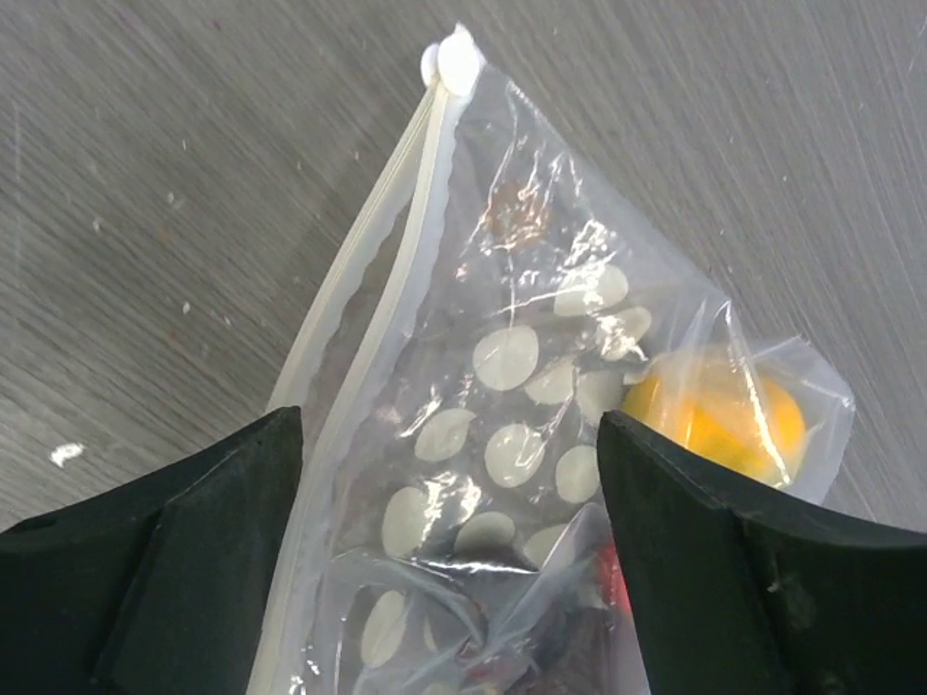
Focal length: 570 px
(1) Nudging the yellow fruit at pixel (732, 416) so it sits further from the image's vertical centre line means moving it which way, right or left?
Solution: right
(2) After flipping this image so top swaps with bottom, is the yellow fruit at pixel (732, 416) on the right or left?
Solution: right
